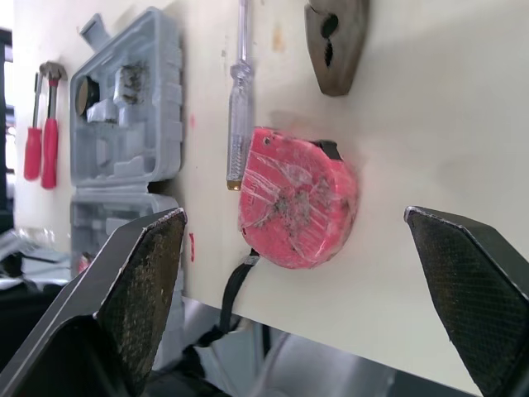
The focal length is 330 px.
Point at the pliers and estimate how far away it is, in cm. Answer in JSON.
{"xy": [335, 42], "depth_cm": 12.9}
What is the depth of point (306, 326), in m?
0.156
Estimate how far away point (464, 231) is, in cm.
7.1
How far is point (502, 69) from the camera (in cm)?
10.0
